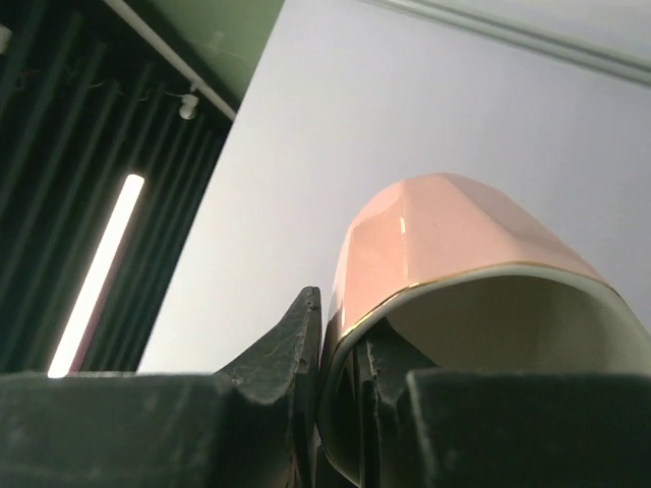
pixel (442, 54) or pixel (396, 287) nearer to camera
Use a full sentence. In the comparison between pixel (442, 54) and pixel (396, 287), the closer to the camera is pixel (396, 287).
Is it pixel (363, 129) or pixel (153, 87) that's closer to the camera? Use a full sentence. Of pixel (363, 129) and pixel (153, 87), the shallower in depth is pixel (363, 129).
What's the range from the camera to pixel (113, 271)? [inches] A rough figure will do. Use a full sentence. Seen from the camera, pixel (113, 271) lies at a depth of 107 inches.
